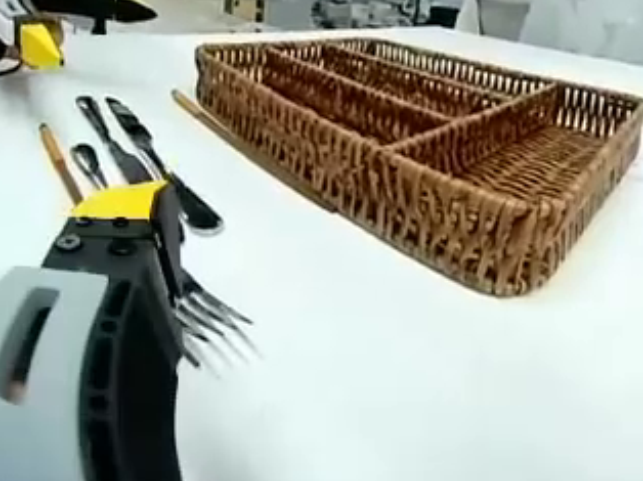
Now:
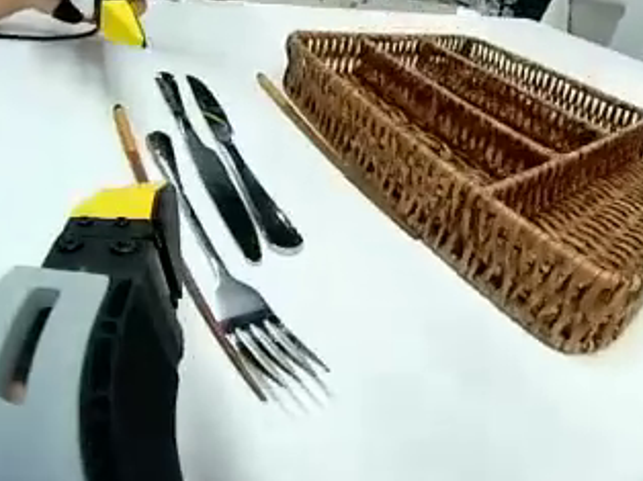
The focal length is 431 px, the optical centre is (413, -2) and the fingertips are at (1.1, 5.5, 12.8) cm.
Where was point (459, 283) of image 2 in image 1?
[378, 245]
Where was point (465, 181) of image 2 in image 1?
[365, 141]
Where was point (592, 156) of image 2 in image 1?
[496, 119]
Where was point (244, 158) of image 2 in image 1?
[163, 159]
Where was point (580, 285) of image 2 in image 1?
[490, 218]
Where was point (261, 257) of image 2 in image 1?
[185, 239]
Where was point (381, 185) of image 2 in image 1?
[293, 168]
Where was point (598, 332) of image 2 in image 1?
[526, 270]
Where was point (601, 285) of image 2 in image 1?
[509, 214]
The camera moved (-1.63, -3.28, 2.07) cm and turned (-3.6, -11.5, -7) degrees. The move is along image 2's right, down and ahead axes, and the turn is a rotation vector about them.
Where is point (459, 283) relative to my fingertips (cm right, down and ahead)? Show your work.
In image 1: (378, 245)
Lens distortion: too large to triangulate
Depth by eye ≈ 19.6 cm
Right of the camera ≈ 2.5 cm
Down from the camera ≈ 15.5 cm
From the fingertips = (right, down, depth) − fingertips = (2.5, 15.5, 19.6) − (1.1, 5.5, 12.8) = (1.4, 10.0, 6.8) cm
Would the fingertips close on that exact spot? no
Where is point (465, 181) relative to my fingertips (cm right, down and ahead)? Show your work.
In image 1: (365, 141)
Lens distortion: too large to triangulate
Depth by eye ≈ 20.3 cm
Right of the camera ≈ 2.6 cm
Down from the camera ≈ 9.3 cm
From the fingertips = (right, down, depth) − fingertips = (2.6, 9.3, 20.3) − (1.1, 5.5, 12.8) = (1.5, 3.8, 7.5) cm
Would the fingertips close on that exact spot? no
